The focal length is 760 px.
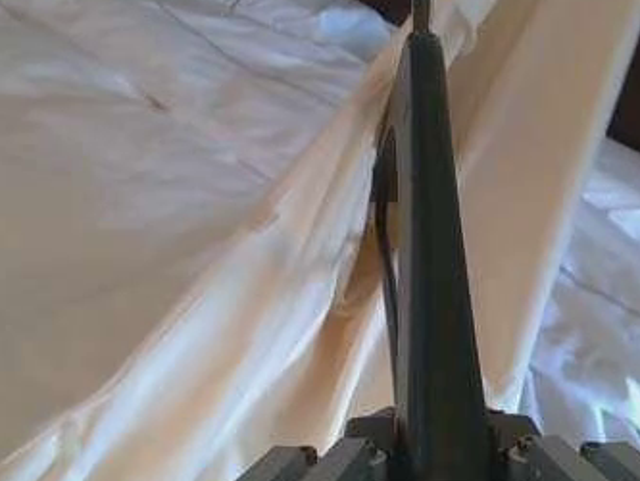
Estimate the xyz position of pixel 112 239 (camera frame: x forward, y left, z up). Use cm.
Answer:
(73.7, 19.4, 0.0)

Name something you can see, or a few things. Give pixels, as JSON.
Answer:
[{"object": "hanger", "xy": [433, 287]}]

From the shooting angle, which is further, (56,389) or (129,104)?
(129,104)

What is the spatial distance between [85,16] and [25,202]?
1.711ft

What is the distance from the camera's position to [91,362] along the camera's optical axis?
588 millimetres

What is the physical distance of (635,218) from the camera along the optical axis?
1340 mm

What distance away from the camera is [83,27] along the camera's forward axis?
114.4 cm

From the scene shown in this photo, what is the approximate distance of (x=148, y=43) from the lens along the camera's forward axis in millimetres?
1121

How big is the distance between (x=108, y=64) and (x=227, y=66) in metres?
0.167

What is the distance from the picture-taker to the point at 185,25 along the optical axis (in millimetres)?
1211

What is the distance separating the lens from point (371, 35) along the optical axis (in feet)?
6.162

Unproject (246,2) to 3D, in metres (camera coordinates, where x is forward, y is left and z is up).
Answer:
(1.731, 0.160, 0.531)

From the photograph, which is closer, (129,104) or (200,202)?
(200,202)

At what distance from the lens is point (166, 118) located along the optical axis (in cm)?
101.5

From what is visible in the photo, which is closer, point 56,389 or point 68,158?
point 56,389

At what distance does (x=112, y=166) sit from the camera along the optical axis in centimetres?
85.3

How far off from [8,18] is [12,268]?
0.624 m

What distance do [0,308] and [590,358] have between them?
0.589 metres
